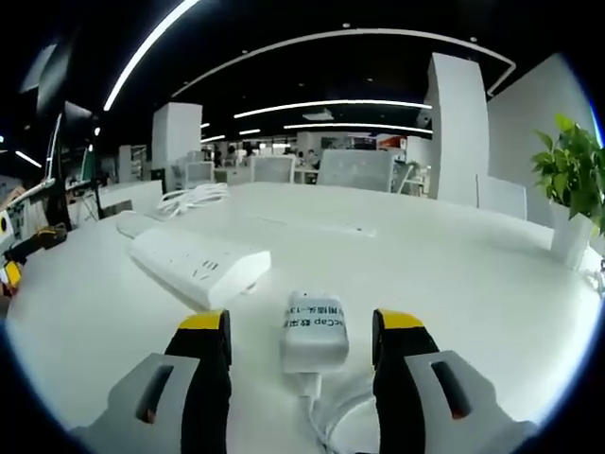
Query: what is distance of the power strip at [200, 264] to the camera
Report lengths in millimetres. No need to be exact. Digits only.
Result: 165
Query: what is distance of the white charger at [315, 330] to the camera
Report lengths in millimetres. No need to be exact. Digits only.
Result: 92
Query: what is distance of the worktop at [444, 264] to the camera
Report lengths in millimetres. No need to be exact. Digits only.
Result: 222
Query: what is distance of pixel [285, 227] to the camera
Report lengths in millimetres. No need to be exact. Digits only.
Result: 365
